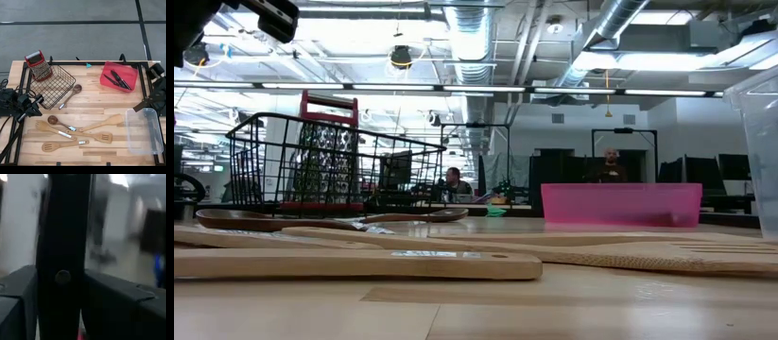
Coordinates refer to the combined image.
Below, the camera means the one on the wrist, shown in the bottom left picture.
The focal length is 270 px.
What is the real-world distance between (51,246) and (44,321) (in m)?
0.027

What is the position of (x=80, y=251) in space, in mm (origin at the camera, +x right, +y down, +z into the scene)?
(-1, -2, 96)

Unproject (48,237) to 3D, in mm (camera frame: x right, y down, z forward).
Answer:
(-12, -7, 95)

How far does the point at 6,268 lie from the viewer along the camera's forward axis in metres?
4.334

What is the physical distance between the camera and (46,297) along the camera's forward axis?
0.098 metres

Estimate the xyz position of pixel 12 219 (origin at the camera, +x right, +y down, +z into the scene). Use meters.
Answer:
(-1.152, -0.606, 4.276)

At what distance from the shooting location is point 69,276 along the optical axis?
0.321ft

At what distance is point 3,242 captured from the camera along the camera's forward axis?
4.314 metres

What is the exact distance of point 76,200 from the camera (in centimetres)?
9.4

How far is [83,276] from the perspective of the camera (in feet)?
0.320

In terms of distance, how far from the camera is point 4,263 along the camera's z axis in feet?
14.209

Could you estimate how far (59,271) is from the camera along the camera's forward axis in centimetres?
9.7

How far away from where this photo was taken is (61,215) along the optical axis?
9.4 centimetres
